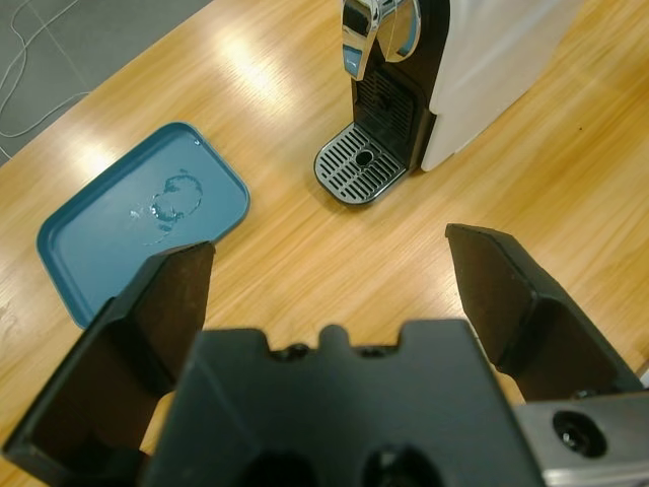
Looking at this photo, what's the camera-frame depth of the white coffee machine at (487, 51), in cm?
It's roughly 20.3 centimetres from the lens.
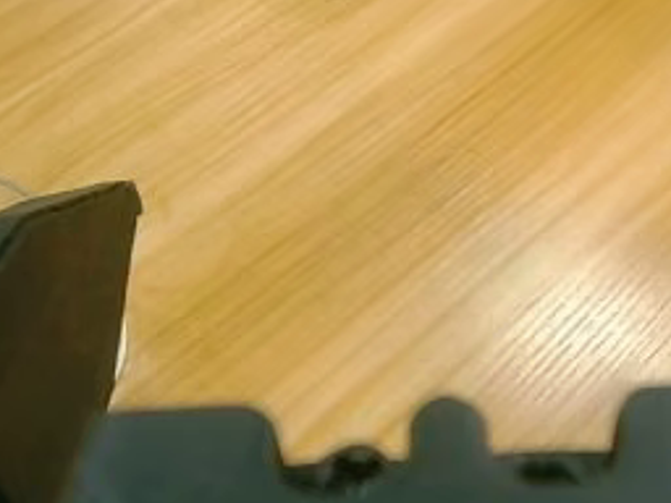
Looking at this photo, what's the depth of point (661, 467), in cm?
It's roughly 5.1 centimetres from the lens.
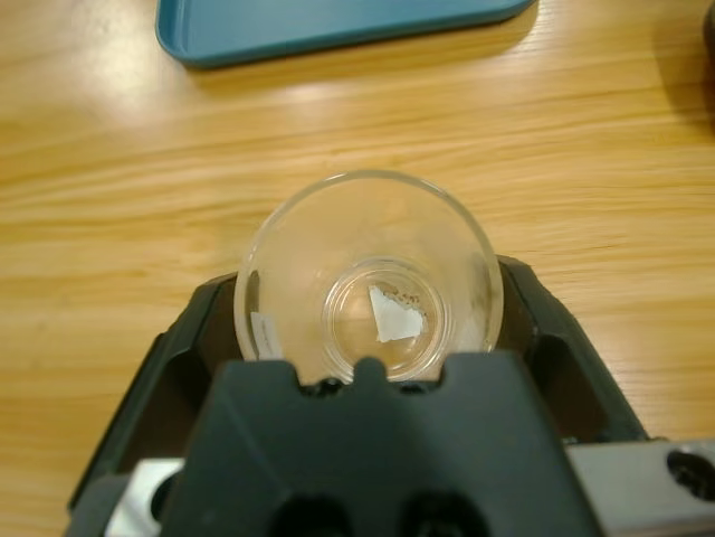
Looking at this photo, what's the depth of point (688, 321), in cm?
It's roughly 15.1 centimetres from the lens.
